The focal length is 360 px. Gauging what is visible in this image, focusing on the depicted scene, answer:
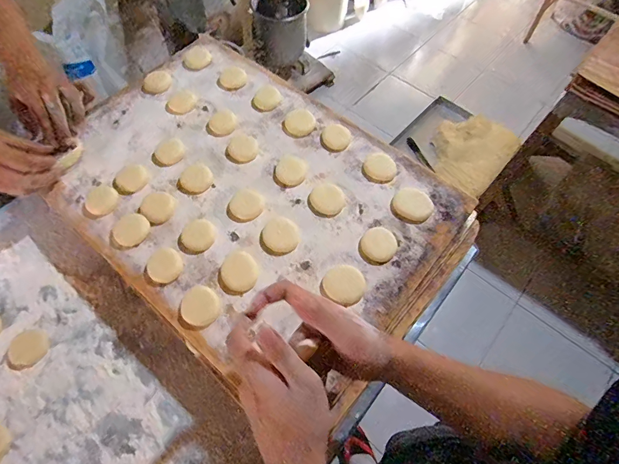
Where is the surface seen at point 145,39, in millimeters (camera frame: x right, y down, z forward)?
(-762, -894, 1692)

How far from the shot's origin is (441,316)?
1.011 meters

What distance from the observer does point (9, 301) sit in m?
0.541

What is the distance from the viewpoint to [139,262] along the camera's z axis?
50.0cm

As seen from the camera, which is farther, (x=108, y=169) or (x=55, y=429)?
(x=108, y=169)

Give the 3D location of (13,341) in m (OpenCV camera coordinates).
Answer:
(-0.416, 0.154, 0.512)

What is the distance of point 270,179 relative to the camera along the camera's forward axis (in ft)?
1.866

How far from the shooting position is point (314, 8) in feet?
8.119

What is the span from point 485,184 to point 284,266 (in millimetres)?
1845

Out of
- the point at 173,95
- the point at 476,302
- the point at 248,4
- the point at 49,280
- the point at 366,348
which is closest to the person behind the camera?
the point at 366,348

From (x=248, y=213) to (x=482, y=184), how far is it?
182.9 cm

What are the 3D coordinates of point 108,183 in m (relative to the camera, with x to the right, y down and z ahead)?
(-0.308, -0.074, 0.558)

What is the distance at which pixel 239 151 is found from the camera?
591 mm

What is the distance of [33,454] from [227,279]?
31.5 centimetres

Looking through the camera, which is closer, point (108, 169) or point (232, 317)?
point (232, 317)

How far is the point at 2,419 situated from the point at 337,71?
2321mm

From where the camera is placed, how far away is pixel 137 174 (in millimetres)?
561

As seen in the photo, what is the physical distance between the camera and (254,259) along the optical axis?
0.505 m

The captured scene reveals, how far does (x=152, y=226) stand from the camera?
0.527 m

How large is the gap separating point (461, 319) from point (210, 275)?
2.522 ft

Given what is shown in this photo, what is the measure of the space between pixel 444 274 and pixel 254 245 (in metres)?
0.286

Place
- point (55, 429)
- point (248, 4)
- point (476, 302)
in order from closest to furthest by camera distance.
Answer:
point (55, 429) → point (476, 302) → point (248, 4)

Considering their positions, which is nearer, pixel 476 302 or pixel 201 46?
pixel 201 46
